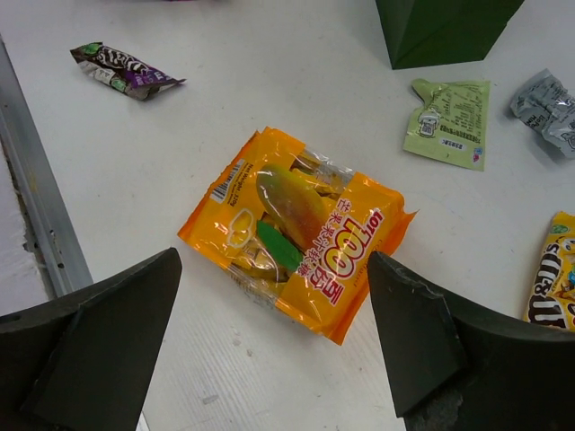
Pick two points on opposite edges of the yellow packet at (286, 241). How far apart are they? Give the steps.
Real span ~ 12.8 cm
Endpoints: (255, 295), (332, 163)
Span in the image = sqrt((332 - 255)**2 + (295 - 163)**2) = 153 px
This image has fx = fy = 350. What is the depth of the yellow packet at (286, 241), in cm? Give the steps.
Distance = focal length * real span / span in the image = 350 * 12.8 / 153 = 29.3 cm
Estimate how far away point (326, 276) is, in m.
0.267
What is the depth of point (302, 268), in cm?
27.2
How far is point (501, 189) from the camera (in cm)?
35.8
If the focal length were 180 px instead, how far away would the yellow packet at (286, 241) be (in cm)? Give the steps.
Distance = focal length * real span / span in the image = 180 * 12.8 / 153 = 15.1 cm
